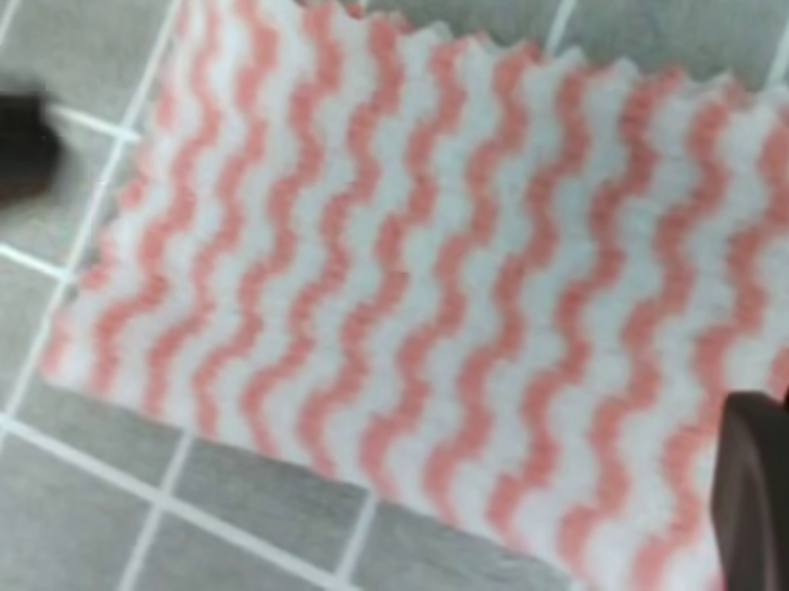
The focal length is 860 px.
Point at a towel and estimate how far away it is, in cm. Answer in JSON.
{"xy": [428, 279], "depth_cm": 18.6}
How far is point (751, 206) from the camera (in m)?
0.175
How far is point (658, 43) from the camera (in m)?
0.187
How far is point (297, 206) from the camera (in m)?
0.197
